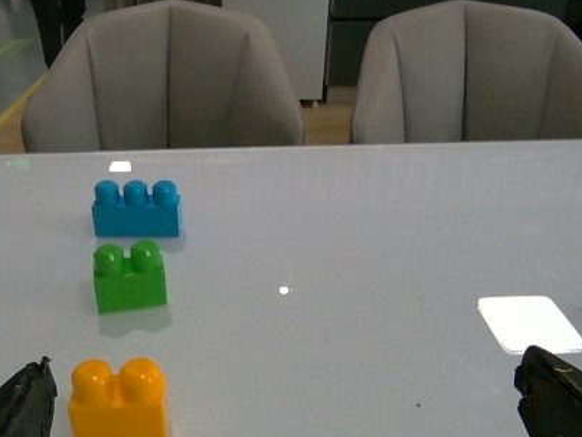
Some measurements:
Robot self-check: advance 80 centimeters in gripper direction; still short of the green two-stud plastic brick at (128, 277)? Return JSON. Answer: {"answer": false}
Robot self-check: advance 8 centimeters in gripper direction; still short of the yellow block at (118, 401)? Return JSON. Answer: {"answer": true}
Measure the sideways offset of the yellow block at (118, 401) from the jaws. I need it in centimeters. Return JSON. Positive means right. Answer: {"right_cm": -7}
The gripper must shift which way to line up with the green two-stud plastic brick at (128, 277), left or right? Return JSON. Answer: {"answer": "left"}
